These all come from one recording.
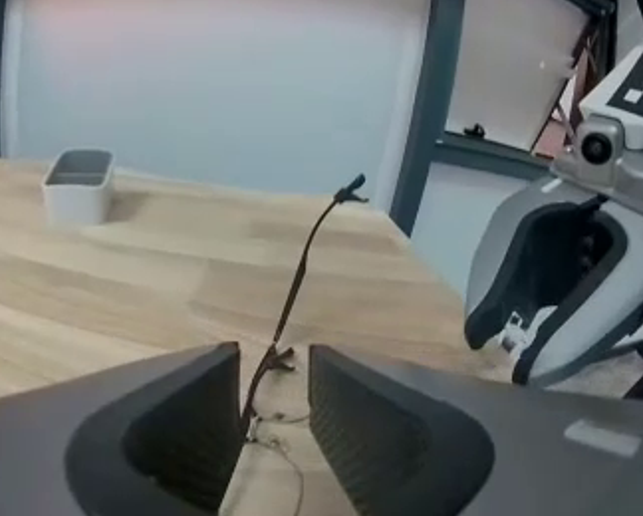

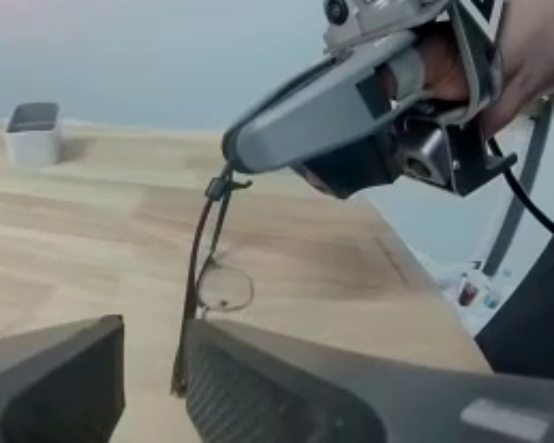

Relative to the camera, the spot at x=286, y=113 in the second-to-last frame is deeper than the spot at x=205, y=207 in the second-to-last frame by 439 mm.
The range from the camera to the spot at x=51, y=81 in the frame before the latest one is 725 mm.
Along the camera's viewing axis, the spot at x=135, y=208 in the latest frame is 372 mm out.
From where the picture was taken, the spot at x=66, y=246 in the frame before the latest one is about 291 mm away.
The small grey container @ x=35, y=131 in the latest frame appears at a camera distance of 434 mm.
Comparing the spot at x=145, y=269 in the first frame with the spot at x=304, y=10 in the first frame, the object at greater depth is the spot at x=304, y=10 in the first frame.
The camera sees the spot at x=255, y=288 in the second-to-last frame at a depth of 323 mm.
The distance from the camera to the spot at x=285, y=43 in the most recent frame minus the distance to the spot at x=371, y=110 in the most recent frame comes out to 887 mm.
